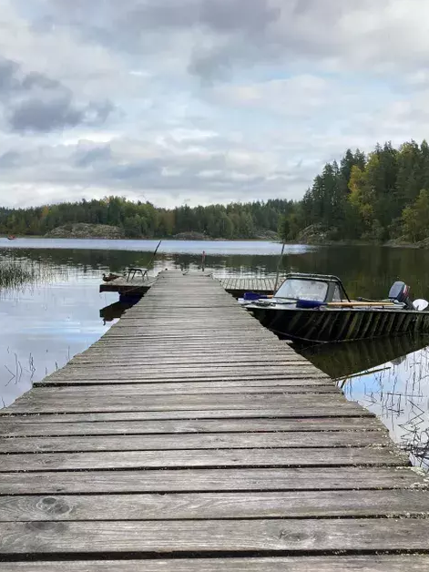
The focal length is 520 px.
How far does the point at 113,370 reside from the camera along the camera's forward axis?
602cm

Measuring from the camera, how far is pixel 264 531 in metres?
2.38

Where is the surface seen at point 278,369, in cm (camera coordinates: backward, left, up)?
(-598, -73, -95)

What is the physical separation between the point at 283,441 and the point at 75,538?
172 centimetres

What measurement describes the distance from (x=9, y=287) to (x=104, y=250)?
1919 inches

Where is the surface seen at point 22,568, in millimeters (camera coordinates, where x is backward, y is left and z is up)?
(-2076, 780, -1148)

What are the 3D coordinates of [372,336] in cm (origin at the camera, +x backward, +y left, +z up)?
(-1416, -423, -137)

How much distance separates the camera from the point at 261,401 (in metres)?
4.68

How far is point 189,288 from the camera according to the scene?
57.0 ft

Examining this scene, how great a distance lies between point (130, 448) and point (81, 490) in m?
0.68

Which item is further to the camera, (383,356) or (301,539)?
(383,356)

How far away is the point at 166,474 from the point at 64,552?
0.93 m

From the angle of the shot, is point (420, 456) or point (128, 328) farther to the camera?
point (128, 328)

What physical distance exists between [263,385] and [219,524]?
9.34 feet

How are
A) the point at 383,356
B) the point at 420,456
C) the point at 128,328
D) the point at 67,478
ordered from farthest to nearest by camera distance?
1. the point at 383,356
2. the point at 128,328
3. the point at 420,456
4. the point at 67,478

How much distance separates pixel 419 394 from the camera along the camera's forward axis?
9483mm

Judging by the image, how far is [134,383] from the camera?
17.8 feet

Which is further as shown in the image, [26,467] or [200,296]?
[200,296]

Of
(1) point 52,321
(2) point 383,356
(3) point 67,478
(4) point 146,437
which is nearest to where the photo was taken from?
(3) point 67,478

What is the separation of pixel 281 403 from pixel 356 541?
232cm

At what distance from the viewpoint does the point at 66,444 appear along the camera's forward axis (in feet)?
11.6

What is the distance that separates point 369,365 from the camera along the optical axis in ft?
39.6

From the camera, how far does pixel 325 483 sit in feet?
9.54
